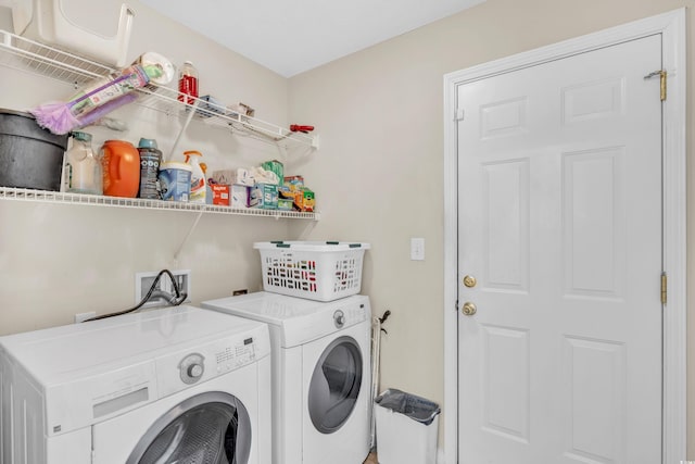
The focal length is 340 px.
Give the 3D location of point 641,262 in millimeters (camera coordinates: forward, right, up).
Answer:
(1386, 1196, -124)

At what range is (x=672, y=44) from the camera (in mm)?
1330

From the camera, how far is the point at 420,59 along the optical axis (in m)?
1.94

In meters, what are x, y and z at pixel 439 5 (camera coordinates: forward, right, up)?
(1.76, 0.47, 1.17)

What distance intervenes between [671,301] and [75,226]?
8.15 ft

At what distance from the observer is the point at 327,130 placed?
2.33m

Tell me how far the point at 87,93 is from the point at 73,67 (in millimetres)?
107

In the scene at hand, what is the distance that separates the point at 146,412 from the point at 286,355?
1.82 feet

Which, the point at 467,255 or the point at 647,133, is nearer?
the point at 647,133

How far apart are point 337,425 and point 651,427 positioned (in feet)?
4.39

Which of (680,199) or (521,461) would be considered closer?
(680,199)

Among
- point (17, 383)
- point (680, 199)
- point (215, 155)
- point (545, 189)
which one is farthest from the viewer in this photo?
point (215, 155)

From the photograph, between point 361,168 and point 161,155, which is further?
point 361,168

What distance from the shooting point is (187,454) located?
1.14 m

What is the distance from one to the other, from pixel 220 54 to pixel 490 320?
2175 mm

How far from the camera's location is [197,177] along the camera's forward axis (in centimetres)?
166

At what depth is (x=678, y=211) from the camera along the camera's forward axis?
131 centimetres

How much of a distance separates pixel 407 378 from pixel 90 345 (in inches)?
60.6

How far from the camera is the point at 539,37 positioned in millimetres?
1601

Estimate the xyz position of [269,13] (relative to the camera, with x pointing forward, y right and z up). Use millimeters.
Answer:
(1808, -412, 1159)

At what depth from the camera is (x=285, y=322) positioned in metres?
1.47

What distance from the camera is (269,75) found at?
2420 mm

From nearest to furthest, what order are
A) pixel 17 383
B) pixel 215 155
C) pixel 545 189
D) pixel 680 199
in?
pixel 17 383, pixel 680 199, pixel 545 189, pixel 215 155
